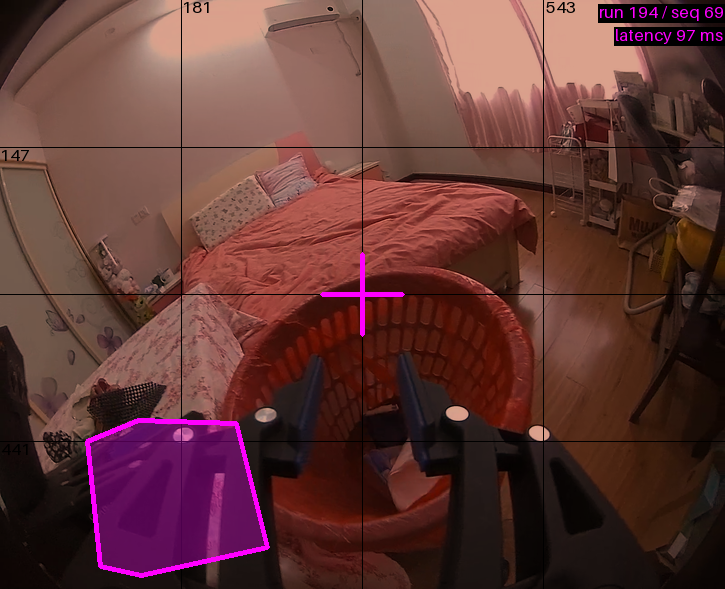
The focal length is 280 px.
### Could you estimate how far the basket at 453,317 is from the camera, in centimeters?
Approximately 28.9 cm.

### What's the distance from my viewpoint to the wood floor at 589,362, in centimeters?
Roughly 74.9 cm.

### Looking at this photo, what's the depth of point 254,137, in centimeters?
It's roughly 214.1 cm from the lens.

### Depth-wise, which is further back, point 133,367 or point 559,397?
That would be point 559,397.

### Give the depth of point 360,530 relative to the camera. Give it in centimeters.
I'd estimate 11.7 cm.

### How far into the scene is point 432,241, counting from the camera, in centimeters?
Looks like 83.9 cm.

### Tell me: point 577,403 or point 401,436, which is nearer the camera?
Point 401,436.

